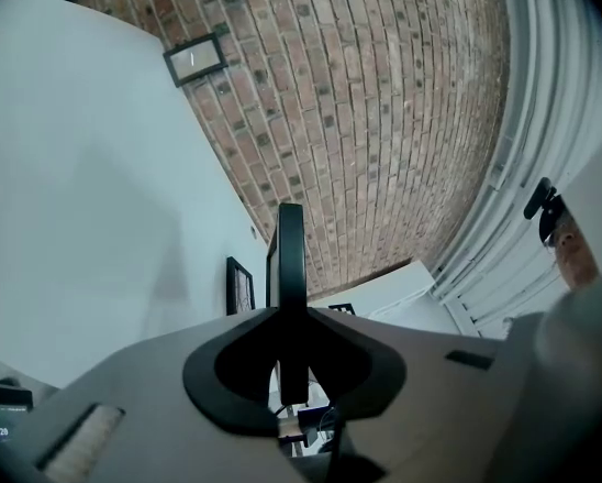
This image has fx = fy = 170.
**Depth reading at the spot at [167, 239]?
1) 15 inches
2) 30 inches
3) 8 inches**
3) 8 inches

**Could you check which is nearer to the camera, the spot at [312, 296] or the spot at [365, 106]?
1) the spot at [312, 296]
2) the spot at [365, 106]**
2) the spot at [365, 106]

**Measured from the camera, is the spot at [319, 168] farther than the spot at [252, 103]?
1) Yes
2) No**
1) Yes

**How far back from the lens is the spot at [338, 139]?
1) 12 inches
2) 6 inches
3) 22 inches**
3) 22 inches

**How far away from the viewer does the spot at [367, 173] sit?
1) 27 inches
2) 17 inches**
1) 27 inches

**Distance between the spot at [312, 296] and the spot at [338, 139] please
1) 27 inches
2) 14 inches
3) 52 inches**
3) 52 inches

